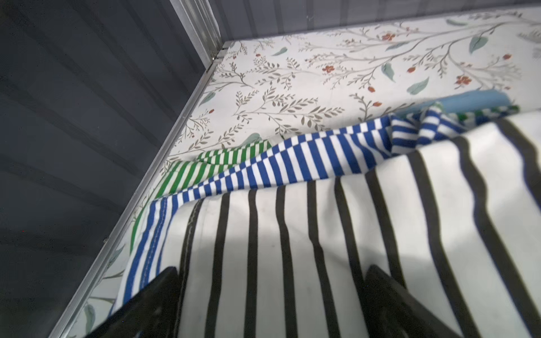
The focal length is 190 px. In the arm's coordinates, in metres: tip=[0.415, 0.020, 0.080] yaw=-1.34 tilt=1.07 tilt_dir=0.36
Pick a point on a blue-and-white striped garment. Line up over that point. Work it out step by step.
Blue-and-white striped garment: at (346, 150)
Where the gripper would land: (289, 286)
Offset right in the picture ≈ 0.051 m
Offset up in the picture ≈ 0.068 m
Picture right, in the arm's axes = (cos(yaw), sin(yaw)) = (cos(-1.34), sin(-1.34)) = (0.229, -0.973)
Picture up, in the arm's axes = (-sin(yaw), cos(yaw)) = (0.973, 0.229)
Move = offset right × picture right + offset up × picture up = 0.051 × (0.229, -0.973) + 0.068 × (0.973, 0.229) = (0.078, -0.034) m
New position = tip + move = (0.415, 0.020) + (0.078, -0.034) = (0.493, -0.014) m
Length of the move = √(0.078² + (-0.034)²) = 0.085 m
Lined up before moving (within 0.02 m)? 0.085 ≥ 0.02, so no
